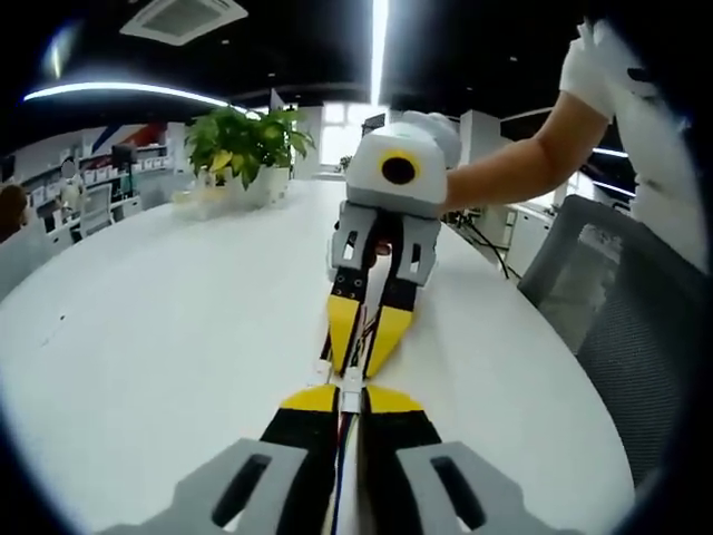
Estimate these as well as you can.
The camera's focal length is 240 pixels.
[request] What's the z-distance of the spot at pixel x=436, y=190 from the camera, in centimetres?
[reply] 15.8 centimetres
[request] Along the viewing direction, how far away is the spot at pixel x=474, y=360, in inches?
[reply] 6.2 inches
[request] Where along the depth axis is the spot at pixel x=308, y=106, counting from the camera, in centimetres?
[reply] 467.5 centimetres
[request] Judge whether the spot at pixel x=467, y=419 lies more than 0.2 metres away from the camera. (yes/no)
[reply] no
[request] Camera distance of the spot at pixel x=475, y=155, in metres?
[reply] 4.132 metres
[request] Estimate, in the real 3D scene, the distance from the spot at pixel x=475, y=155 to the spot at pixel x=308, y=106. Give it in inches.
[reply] 164.3 inches
